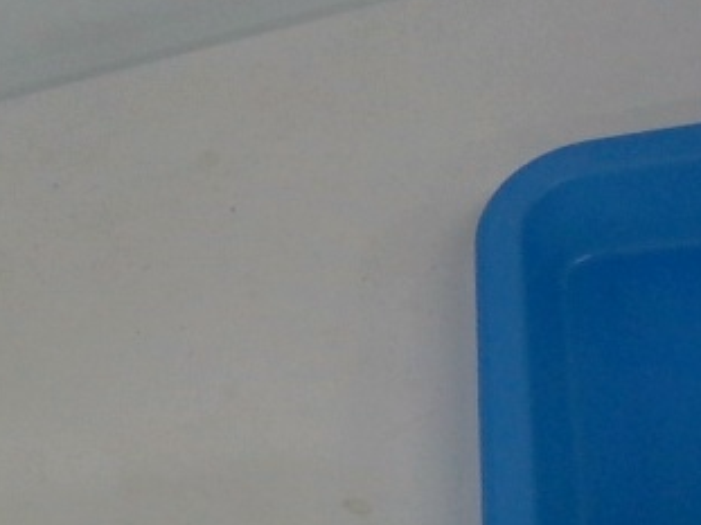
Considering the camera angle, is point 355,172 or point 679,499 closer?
point 679,499

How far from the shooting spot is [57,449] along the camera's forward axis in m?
0.310

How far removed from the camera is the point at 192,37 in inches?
18.06

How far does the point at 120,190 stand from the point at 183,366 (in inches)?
4.17

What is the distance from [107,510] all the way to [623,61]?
24.7 cm

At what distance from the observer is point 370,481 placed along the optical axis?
270 millimetres

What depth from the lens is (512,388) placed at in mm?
241

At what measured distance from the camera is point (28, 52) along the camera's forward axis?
471 millimetres

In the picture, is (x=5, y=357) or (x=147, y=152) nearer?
(x=5, y=357)

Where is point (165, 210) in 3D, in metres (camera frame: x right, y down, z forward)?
(-0.076, -0.021, 0.373)

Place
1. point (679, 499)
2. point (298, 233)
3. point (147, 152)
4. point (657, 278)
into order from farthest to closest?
point (147, 152) > point (298, 233) > point (657, 278) > point (679, 499)

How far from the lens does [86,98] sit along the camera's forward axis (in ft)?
1.446

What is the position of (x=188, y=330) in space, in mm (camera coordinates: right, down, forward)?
(-60, 25, 328)

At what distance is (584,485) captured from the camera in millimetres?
250

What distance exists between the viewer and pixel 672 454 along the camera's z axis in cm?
25.0

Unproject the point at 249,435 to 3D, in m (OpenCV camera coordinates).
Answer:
(-0.033, 0.057, 0.292)

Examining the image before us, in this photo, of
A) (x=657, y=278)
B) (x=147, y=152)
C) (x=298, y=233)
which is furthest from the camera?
(x=147, y=152)

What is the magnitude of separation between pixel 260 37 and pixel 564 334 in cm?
22.5

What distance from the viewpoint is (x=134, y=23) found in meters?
0.459

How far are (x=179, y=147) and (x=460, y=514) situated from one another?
21.4cm

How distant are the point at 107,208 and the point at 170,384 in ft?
0.343

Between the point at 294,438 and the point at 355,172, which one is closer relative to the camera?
the point at 294,438

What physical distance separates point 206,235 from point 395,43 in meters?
0.118
